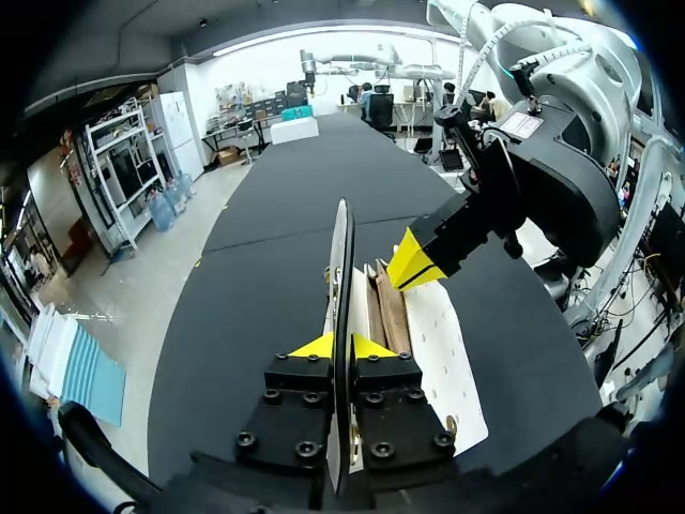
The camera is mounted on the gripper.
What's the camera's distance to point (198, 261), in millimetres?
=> About 458 millimetres.
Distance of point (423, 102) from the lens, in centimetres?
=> About 383.3 centimetres.
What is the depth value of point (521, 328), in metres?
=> About 0.252 metres.
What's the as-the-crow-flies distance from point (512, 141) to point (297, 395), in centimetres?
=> About 18.1 centimetres.
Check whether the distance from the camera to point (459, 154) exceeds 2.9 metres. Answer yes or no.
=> No.
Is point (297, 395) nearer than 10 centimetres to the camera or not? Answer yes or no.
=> Yes.
